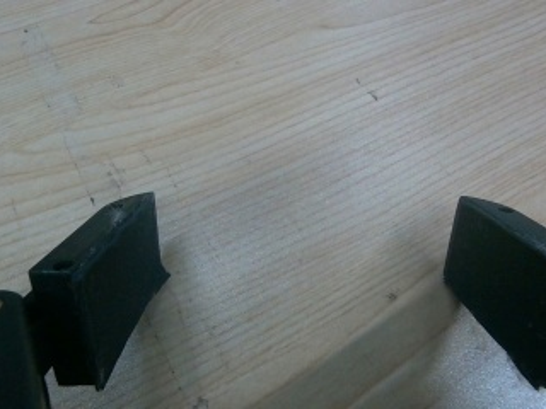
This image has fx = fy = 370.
(1) quick q: the point at (161, 234) under 5 centimetres from the cam? (Y/N)
Solution: N
(2) quick q: the point at (132, 326) under 6 centimetres from the cam? (Y/N)
Solution: N
(3) quick q: the point at (263, 16) under 33 centimetres from the cam? (Y/N)
Solution: Y
(4) quick q: the point at (185, 150) under 5 centimetres from the cam? (Y/N)
Solution: N
(5) quick q: the point at (272, 138) under 20 centimetres from the cam? (Y/N)
Solution: Y
